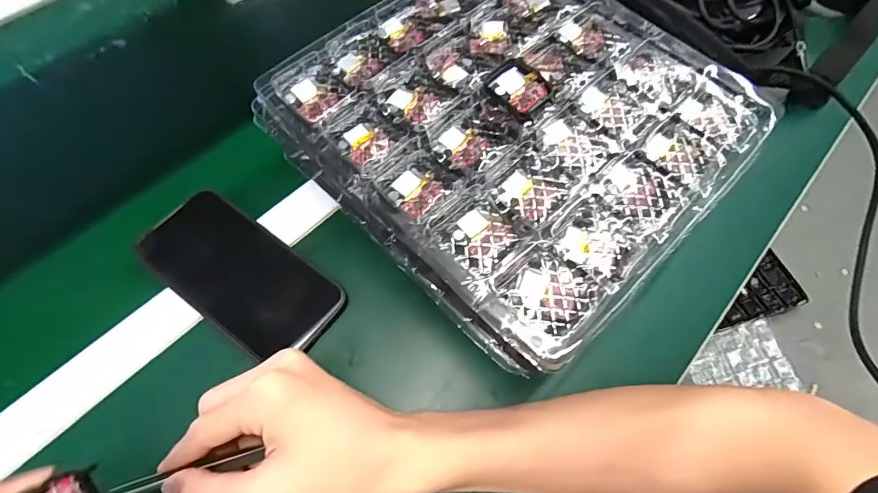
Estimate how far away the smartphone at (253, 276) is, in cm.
33.3
